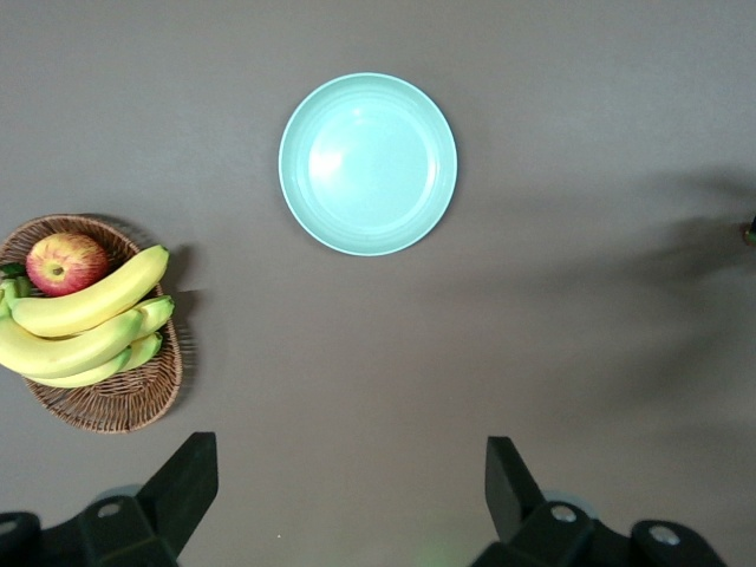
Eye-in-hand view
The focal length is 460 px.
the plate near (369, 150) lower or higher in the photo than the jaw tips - higher
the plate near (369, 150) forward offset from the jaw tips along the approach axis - 0.378 metres
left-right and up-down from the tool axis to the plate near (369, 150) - left by 0.005 metres; up by 0.188 metres
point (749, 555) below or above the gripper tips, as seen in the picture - below
